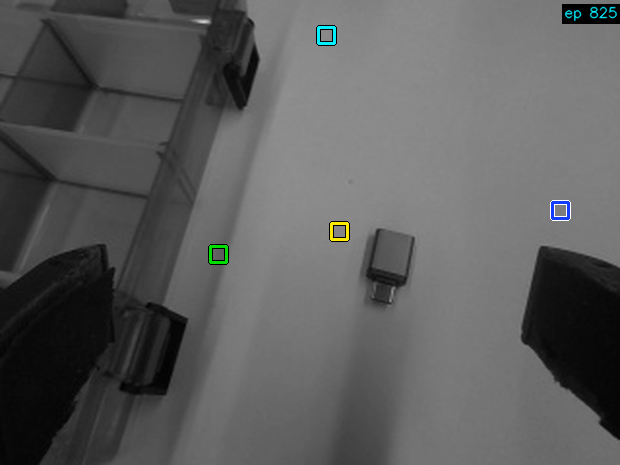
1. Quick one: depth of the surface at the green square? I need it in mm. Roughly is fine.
163
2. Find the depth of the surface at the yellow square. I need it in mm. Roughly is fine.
167
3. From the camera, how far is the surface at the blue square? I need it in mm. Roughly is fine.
172
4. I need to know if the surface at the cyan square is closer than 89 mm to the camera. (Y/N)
N.
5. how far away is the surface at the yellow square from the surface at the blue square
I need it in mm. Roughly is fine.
87
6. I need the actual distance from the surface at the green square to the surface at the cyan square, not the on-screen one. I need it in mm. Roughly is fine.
119
